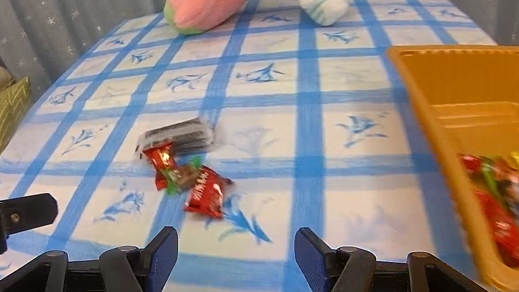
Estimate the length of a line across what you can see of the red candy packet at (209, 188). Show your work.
Actual span ~ 4.0 cm
Opposite edges: (203, 214), (214, 171)
Span in the image = sqrt((214 - 203)**2 + (214 - 171)**2) = 44 px
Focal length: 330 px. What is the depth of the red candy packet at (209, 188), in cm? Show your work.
Distance = focal length * actual span / span in the image = 330 * 4.0 / 44 = 30.0 cm
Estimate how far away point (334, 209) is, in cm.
25.9
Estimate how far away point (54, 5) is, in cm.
79.8
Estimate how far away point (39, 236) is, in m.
0.298
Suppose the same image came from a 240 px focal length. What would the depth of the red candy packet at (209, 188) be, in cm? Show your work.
Distance = focal length * actual span / span in the image = 240 * 4.0 / 44 = 21.8 cm
